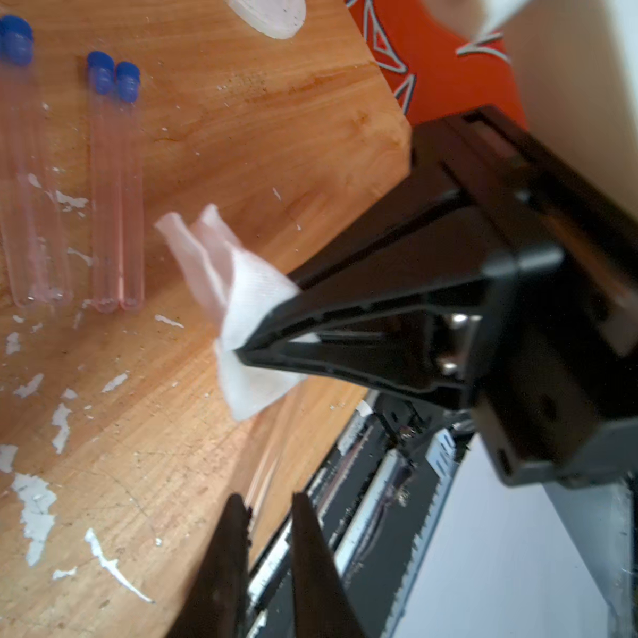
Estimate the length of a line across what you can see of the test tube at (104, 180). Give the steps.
Actual size ≈ 16.4 cm
Edge pixels: (103, 52), (107, 312)
Size in pixels = √((107 - 103)² + (312 - 52)²) = 260 px
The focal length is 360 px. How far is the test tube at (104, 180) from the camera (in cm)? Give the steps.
Depth = focal length × actual size / size in pixels = 360 × 16.4 / 260 = 22.7 cm
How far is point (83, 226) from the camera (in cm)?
21.4
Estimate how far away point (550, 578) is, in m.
0.43
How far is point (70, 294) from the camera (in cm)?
20.1
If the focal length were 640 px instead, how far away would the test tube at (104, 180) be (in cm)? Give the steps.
Depth = focal length × actual size / size in pixels = 640 × 16.4 / 260 = 40.4 cm
